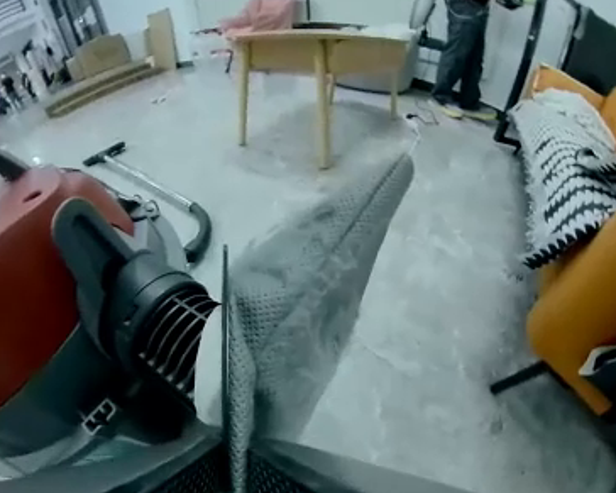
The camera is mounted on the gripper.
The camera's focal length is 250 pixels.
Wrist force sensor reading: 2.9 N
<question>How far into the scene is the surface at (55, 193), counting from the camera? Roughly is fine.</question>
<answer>around 9 centimeters</answer>
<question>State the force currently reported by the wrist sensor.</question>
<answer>The wrist force sensor reports 2.9 N.</answer>
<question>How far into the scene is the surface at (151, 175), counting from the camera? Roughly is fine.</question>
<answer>around 98 centimeters</answer>
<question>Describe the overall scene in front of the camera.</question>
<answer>The camera looks across an indoor room with a pale, glossy floor and a light wooden table towards the back. A red and black machine is on the left, a grey mesh-textured piece of fabric is in the middle, and an orange seat with a patterned blanket is on the right. A person in dark trousers stands in the background.</answer>
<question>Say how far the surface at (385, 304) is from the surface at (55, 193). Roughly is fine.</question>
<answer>around 61 centimeters</answer>
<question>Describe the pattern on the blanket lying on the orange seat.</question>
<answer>The blanket is white with a black woven-looking pattern and a dark jagged edge.</answer>
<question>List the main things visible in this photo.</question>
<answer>Wooden table, orange seat, patterned blanket, red and black machine, grey mesh fabric, person's legs</answer>
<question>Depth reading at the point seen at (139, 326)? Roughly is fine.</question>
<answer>around 9 centimeters</answer>
